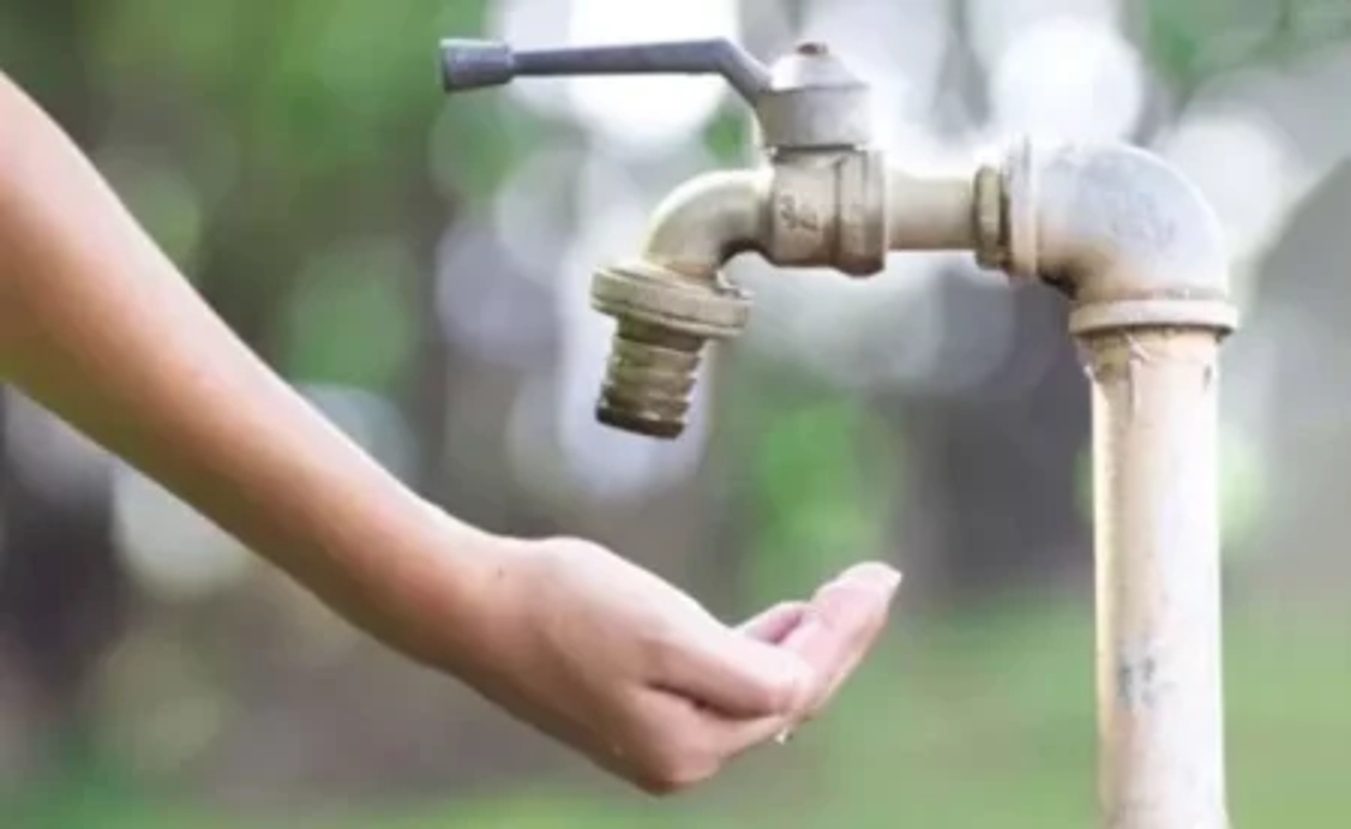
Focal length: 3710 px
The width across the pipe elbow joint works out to 1.5 inches.
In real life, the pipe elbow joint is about 2.1 inches long.
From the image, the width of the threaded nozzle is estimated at 0.7 inches.
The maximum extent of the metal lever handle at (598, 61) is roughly 2.5 inches.
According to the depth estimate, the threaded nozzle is 28.7 inches from the camera.
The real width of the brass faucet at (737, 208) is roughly 3.0 inches.
